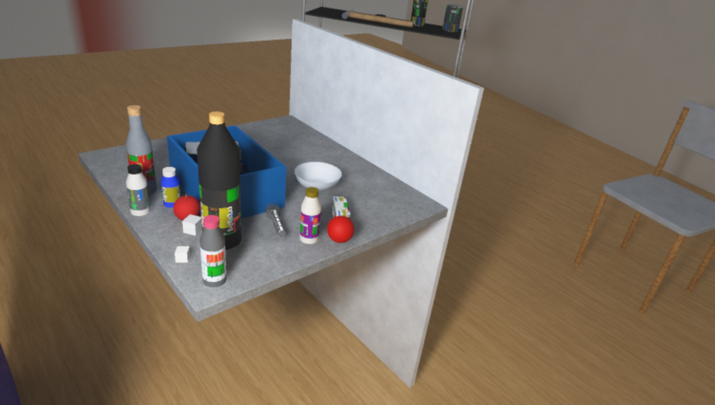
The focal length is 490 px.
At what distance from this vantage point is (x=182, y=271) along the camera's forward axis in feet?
3.438

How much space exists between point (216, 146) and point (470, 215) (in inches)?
82.90

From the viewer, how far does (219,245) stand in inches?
38.23

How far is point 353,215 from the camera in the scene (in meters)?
1.312

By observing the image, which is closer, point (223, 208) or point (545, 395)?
point (223, 208)

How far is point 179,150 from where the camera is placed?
1.281 m

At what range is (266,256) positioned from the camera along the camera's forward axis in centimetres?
112.3

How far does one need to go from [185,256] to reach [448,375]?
117.4 cm

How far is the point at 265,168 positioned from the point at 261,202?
4.79 inches

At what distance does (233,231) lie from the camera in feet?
3.665

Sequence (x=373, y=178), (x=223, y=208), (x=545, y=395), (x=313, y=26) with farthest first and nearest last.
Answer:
(x=545, y=395) → (x=313, y=26) → (x=373, y=178) → (x=223, y=208)

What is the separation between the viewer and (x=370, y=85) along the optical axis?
1513 mm

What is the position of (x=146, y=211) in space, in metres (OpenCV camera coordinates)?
(-0.522, 0.022, 1.215)

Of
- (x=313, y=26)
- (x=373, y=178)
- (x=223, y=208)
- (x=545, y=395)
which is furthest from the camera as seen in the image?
(x=545, y=395)

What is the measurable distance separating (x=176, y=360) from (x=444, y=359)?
3.274ft

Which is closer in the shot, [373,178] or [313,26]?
[373,178]

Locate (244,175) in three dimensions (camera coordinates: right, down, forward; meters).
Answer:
(-0.274, -0.064, 1.189)

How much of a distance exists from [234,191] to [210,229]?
0.456ft

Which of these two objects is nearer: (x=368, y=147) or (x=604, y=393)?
(x=368, y=147)

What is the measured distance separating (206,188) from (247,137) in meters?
0.374

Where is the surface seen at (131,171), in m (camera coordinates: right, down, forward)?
(-0.533, -0.072, 1.156)

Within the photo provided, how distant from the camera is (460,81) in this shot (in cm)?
125.5

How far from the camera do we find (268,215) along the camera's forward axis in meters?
1.247
